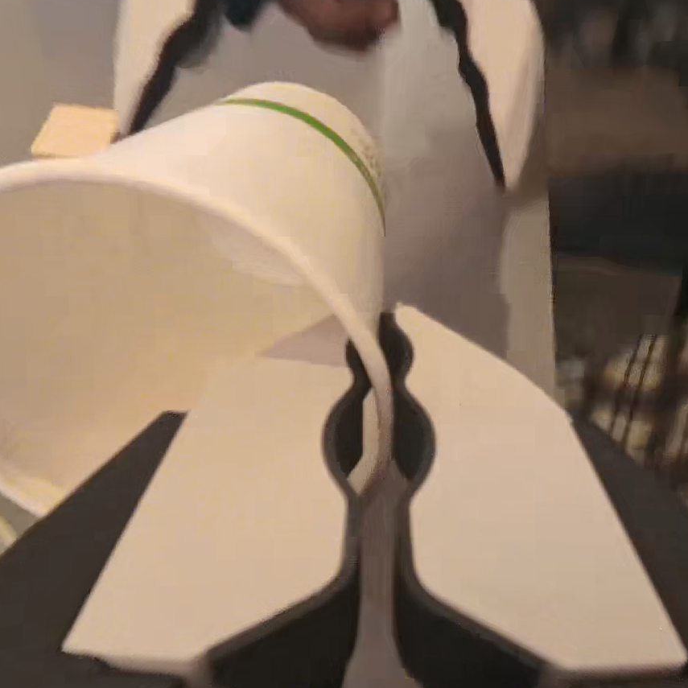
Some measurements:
* **point (308, 530) range from camera:** 0.076 metres
* **sensor-to-point (444, 586) distance:** 0.069 metres
* **camera depth of point (661, 555):** 0.072 metres
* **3D distance between point (289, 381) and point (308, 530):** 0.031 metres
* **line length point (44, 105) to point (661, 555):** 0.463 metres
* **point (392, 516) z distance from camera:** 0.289 metres
* **point (289, 381) depth (from camera):** 0.103 metres
* **camera range to point (671, 225):** 0.434 metres
